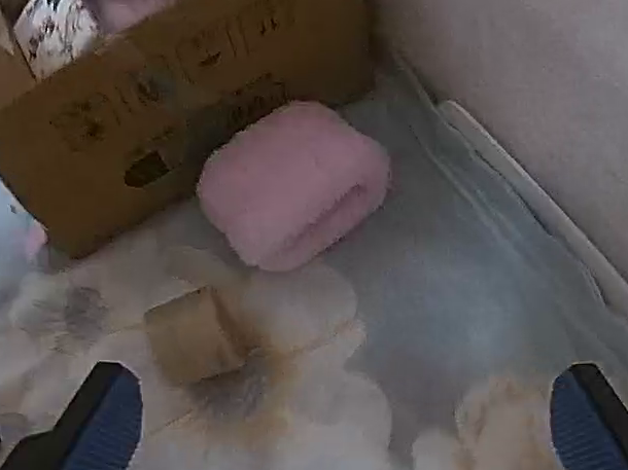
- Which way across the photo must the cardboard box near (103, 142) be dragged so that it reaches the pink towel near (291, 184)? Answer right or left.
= right
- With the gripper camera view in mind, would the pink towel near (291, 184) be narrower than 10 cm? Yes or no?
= Yes.
